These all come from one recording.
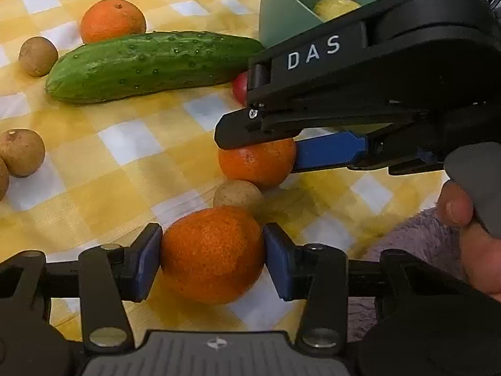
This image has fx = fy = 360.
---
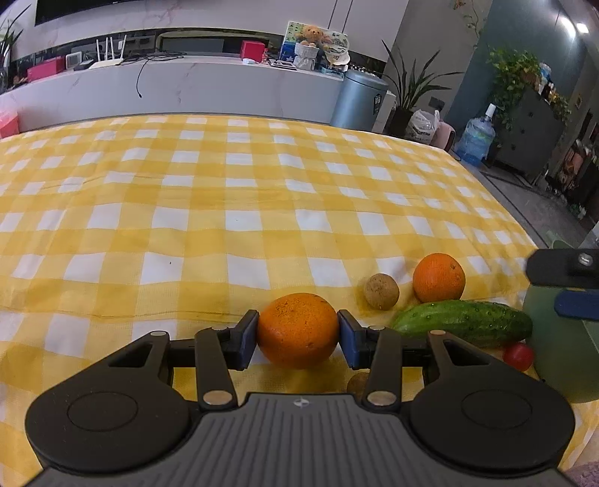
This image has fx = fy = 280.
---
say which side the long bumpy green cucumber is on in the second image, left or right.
Right.
